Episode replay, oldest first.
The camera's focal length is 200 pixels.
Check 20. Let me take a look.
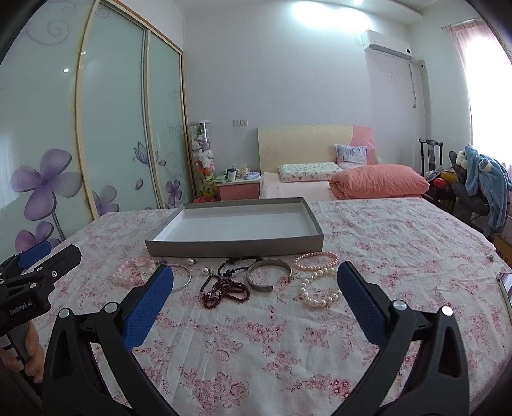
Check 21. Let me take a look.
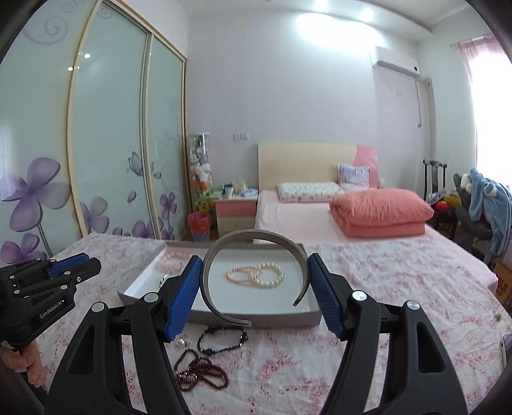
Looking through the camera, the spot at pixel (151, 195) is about 1.548 meters away.
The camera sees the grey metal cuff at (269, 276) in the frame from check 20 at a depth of 0.279 meters.
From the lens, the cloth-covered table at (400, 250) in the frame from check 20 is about 0.284 meters away.
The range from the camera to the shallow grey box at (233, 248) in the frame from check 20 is 0.322 meters.
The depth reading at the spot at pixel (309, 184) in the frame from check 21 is 2.086 meters.
